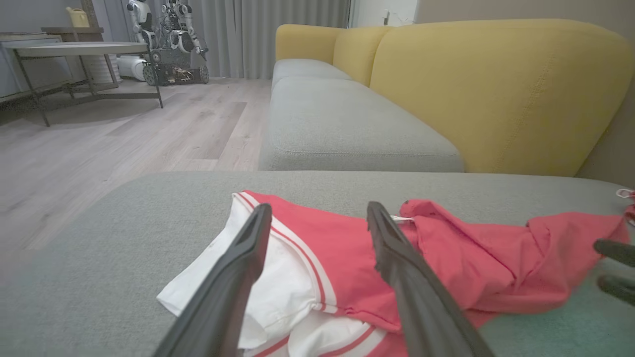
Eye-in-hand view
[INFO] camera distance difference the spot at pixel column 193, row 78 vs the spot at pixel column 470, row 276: 2.61 m.
